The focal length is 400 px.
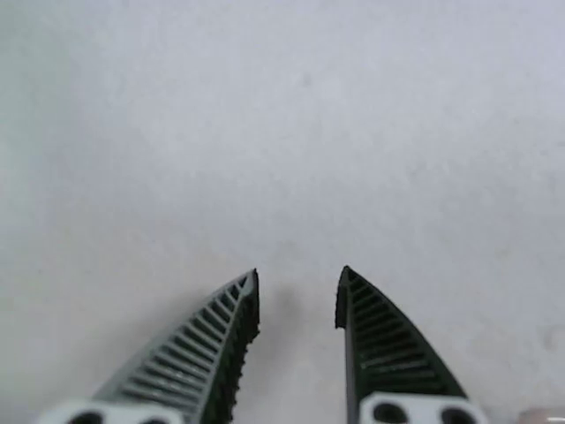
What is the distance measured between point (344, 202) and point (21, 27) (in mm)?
138

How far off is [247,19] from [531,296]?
0.479ft

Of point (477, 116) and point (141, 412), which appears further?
point (477, 116)

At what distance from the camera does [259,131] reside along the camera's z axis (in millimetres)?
148

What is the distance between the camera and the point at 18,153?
14.4 centimetres

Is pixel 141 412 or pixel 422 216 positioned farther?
pixel 422 216

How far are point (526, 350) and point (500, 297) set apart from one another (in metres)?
0.021

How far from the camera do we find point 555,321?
14.3cm

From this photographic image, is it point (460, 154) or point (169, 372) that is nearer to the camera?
point (169, 372)

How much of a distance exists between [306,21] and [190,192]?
7.8 cm

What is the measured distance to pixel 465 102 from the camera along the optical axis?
0.151m

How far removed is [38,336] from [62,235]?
3.6cm

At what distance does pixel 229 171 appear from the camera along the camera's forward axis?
0.146 m

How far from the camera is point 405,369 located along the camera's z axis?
0.282ft

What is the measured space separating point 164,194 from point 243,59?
0.192 ft

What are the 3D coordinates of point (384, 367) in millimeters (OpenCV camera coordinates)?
(22, 33, 87)

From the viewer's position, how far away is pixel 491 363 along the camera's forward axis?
14.1 cm

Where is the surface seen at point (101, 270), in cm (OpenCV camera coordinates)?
(-6.4, 2.0, 14.1)

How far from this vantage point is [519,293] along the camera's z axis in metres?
0.144

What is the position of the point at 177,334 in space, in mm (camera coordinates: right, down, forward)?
(-25, 29, 95)

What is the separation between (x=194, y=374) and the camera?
8.6 centimetres
